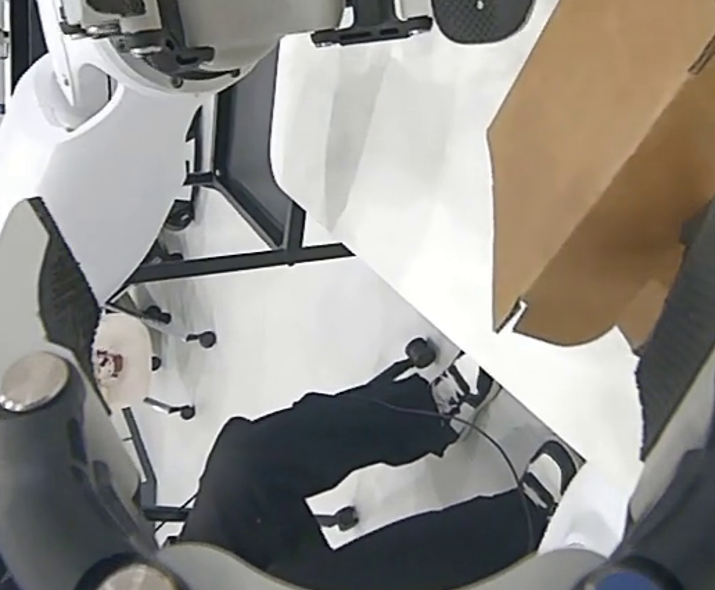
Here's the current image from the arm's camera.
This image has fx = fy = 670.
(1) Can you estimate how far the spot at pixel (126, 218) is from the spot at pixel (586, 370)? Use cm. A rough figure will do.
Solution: 23 cm
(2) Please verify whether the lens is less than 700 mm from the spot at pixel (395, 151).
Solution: yes
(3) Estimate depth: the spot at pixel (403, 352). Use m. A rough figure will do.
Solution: 1.32 m
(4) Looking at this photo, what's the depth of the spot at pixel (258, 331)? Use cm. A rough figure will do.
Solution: 189 cm
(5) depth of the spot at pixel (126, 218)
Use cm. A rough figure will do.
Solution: 35 cm
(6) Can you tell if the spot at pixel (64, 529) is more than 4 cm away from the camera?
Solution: yes
